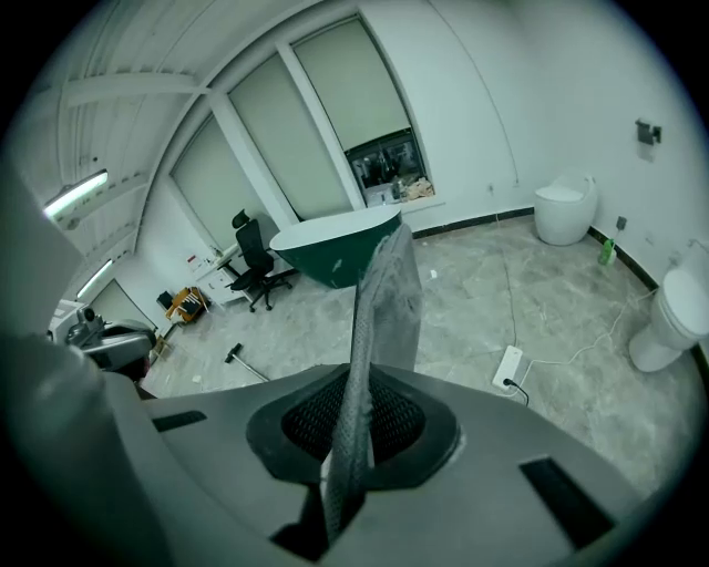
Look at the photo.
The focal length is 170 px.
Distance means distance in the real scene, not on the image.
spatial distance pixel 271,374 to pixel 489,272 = 6 feet.
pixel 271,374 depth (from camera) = 4 feet.
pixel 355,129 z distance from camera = 4 feet.
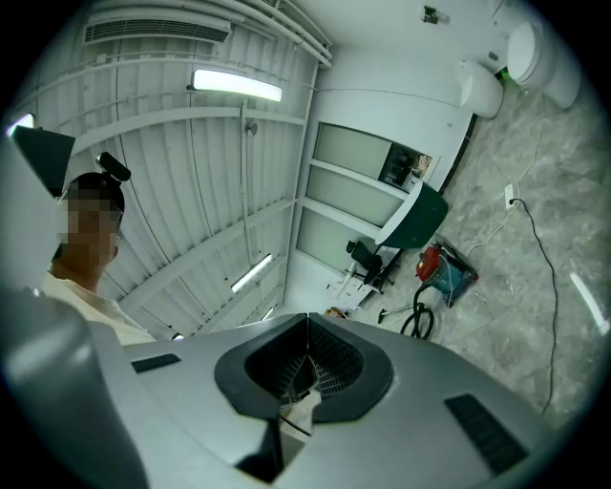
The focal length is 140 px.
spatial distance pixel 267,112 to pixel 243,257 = 9 feet.
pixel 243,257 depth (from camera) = 10 feet.
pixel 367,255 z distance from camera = 10 feet.
